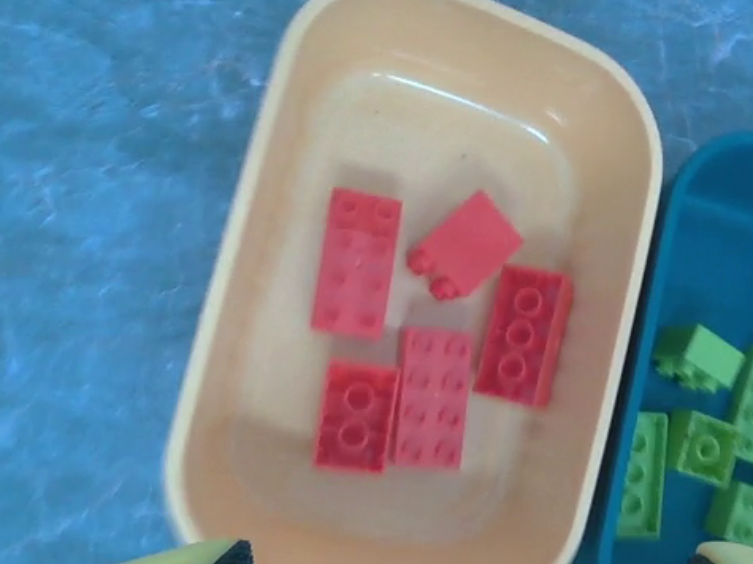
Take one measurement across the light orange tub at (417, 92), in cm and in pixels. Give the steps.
Real size ~ 16.3 cm
Edges: (221, 253), (622, 359)
Size in pixels = sqrt((622 - 221)**2 + (359 - 253)**2) = 415 px
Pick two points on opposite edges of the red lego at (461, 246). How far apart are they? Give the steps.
Real size ~ 3.1 cm
Edges: (441, 224), (488, 276)
Size in pixels = sqrt((488 - 441)**2 + (276 - 224)**2) = 70 px
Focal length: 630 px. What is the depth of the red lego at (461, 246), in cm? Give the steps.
Depth = focal length * real size / size in pixels = 630 * 3.1 / 70 = 27.9 cm
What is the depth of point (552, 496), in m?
0.27
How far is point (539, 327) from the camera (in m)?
0.29
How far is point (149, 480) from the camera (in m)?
0.27
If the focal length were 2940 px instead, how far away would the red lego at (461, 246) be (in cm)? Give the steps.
Depth = focal length * real size / size in pixels = 2940 * 3.1 / 70 = 130.2 cm
